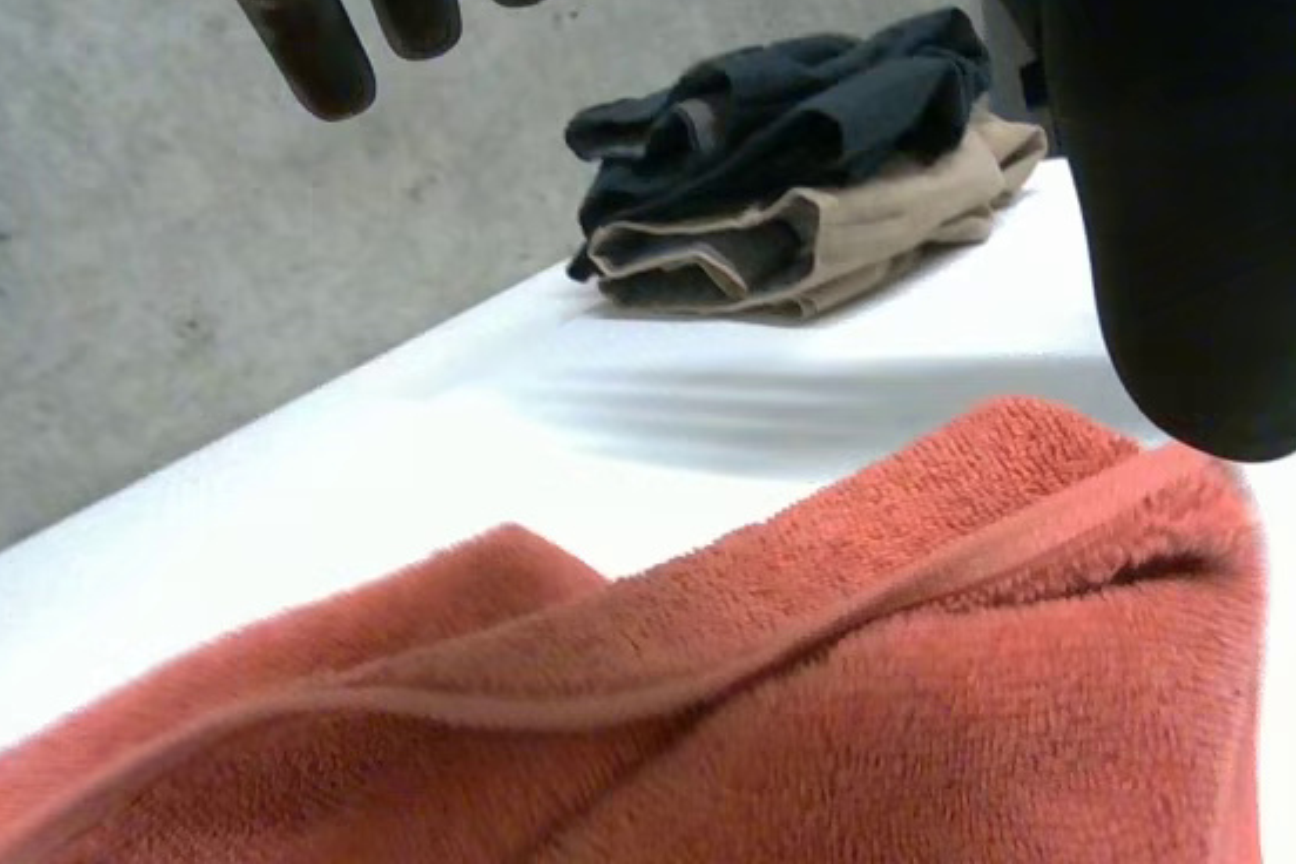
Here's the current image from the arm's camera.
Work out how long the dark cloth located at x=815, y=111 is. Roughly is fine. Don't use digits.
Twenty-three centimetres.
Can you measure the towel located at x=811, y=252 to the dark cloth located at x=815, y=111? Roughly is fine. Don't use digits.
Seven centimetres.
